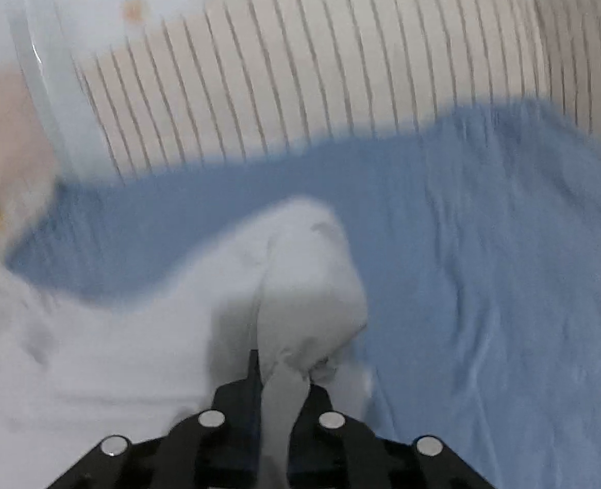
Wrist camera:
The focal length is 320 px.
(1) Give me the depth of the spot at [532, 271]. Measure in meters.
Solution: 0.390 m
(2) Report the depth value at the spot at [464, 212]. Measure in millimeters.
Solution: 548 mm
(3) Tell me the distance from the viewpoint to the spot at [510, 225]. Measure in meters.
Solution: 0.489 m
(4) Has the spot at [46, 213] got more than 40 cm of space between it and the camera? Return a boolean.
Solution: true
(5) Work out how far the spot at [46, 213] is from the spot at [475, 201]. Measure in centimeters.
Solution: 138.6 cm
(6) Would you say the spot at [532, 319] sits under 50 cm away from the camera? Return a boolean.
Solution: true
